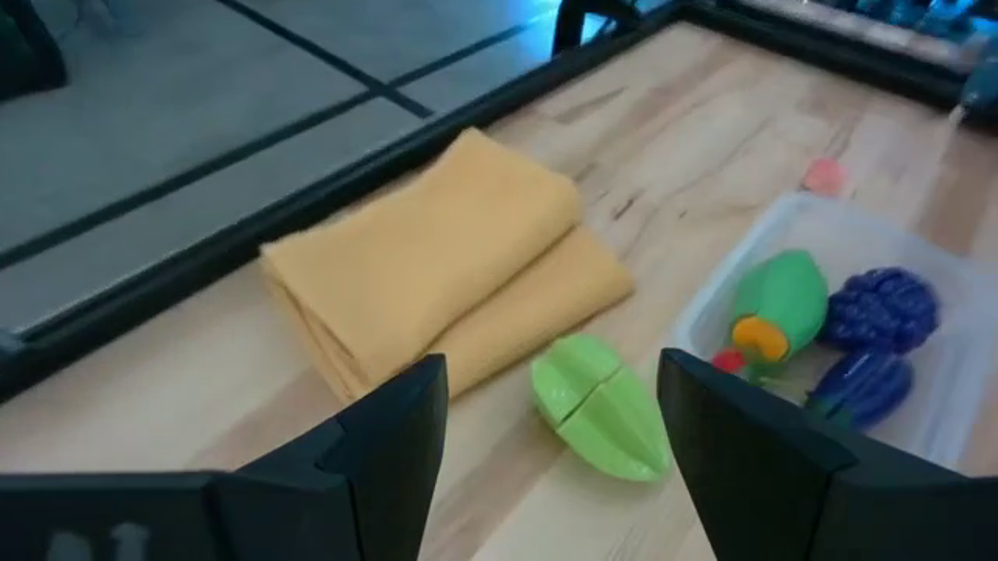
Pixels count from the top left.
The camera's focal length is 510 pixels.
Can you estimate how long the green toy vegetable at [598, 405] is? Don't use digits. -> Eight centimetres.
I'm curious how wide the green toy vegetable at [598, 405] is. Don't use digits. -> Five centimetres.
Determine the distance from the orange cloth at [462, 270] to the green toy vegetable at [598, 405]. Don't use digits. -> Eleven centimetres.
